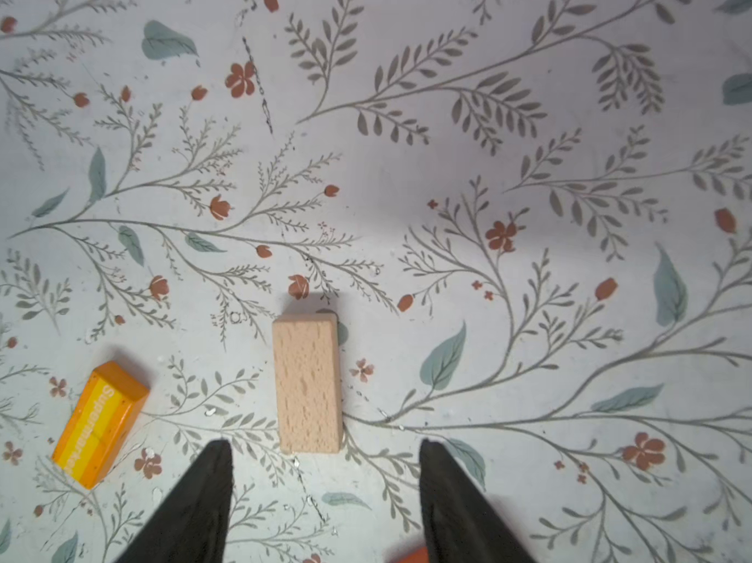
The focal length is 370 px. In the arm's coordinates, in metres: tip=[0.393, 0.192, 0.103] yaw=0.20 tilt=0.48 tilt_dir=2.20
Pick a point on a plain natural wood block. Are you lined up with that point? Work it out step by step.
Plain natural wood block: pixel (305, 334)
Going straight down, the gripper lands at: (359, 357)
Offset right in the picture ≈ -0.024 m
Offset up in the picture ≈ 0.014 m
Picture right, in the arm's axes = (cos(yaw), sin(yaw)) = (cos(0.20), sin(0.20)) = (0.980, 0.199)
Picture up, in the arm's axes = (-sin(yaw), cos(yaw)) = (-0.199, 0.980)
Move = offset right × picture right + offset up × picture up = -0.024 × (0.980, 0.199) + 0.014 × (-0.199, 0.980) = (-0.026, 0.009) m
Goal = tip + move = (0.393, 0.192) + (-0.026, 0.009) = (0.367, 0.201) m
Length of the move = √((-0.026)² + 0.009²) = 0.028 m
Lined up (within 0.02 m)? 0.028 ≥ 0.02, so no
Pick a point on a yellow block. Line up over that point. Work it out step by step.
Yellow block: pixel (111, 402)
Going straight down, the gripper lands at: (359, 357)
Offset right in the picture ≈ -0.129 m
Offset up in the picture ≈ -0.025 m
Picture right, in the arm's axes = (cos(yaw), sin(yaw)) = (cos(0.20), sin(0.20)) = (0.980, 0.199)
Picture up, in the arm's axes = (-sin(yaw), cos(yaw)) = (-0.199, 0.980)
Move = offset right × picture right + offset up × picture up = -0.129 × (0.980, 0.199) + (-0.025) × (-0.199, 0.980) = (-0.121, -0.050) m
Goal = tip + move = (0.393, 0.192) + (-0.121, -0.050) = (0.272, 0.142) m
Length of the move = √((-0.121)² + (-0.050)²) = 0.131 m
Already lined up (within 0.02 m)? 0.131 ≥ 0.02, so no
